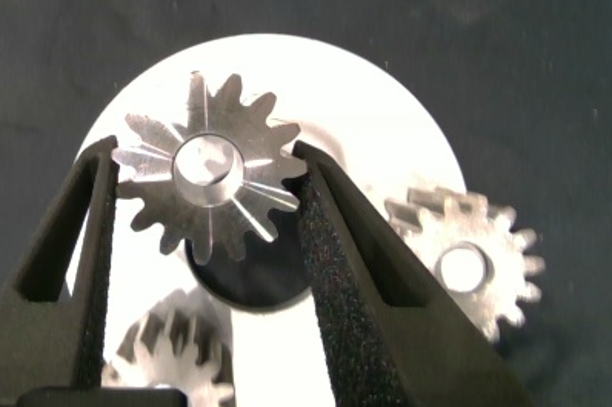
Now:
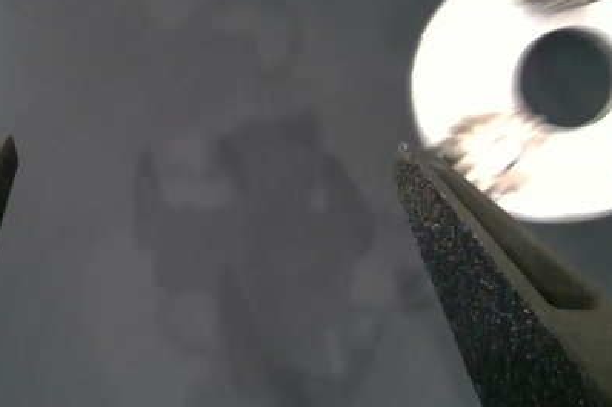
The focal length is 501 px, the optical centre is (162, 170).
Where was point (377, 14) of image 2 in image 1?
[1, 203]
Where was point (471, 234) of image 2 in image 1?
on the gripper
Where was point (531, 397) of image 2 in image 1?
on the gripper
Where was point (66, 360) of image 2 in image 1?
out of view
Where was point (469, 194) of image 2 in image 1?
on the gripper
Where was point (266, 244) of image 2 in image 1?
out of view
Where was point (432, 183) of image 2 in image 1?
on the gripper
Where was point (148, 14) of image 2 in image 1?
out of view
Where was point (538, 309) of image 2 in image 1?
on the gripper
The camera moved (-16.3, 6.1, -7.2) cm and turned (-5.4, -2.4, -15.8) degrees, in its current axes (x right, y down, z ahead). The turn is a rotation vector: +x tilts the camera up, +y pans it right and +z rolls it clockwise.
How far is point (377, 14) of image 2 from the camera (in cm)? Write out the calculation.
Match in image 1: (1, 203)
Lens distortion: small
With the camera's turn undone = (1, 203) rotated by (5.4, 2.4, 15.8) degrees = (27, 114)
Shift in x = 27 - 377 = -350 px
Pixels from centre = 27 - 162 = -135 px
Depth = (focal length · move right - pixels from centre · move ahead) / shift = (501 · (-16.3) - (-135) · (-7.2)) / (-350) = (-8166.3 - 972) / (-350) = -9138.3 / (-350) = 26.1 cm
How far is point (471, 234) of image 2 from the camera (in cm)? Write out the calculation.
Match in image 1: it moves with the camera, so can't triangulate
Depth by eye ≈ 9.1 cm
